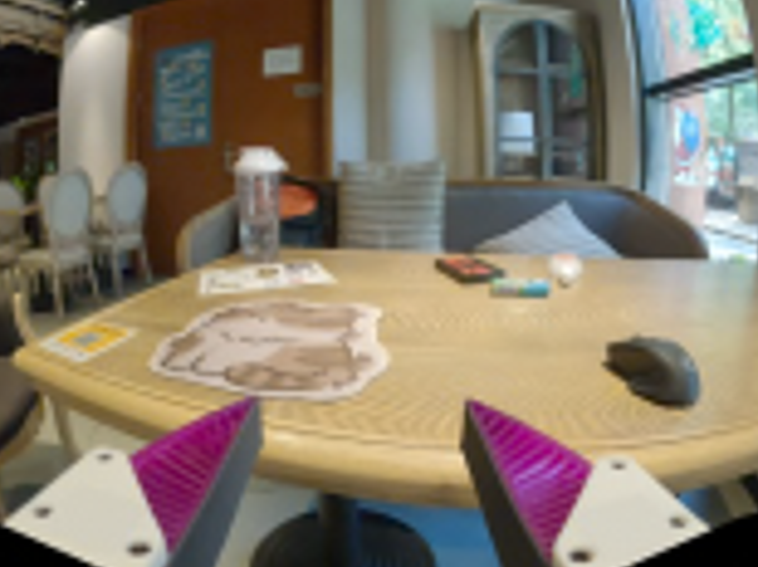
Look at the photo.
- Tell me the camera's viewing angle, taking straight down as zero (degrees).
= 73
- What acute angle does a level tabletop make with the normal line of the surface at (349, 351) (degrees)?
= 89
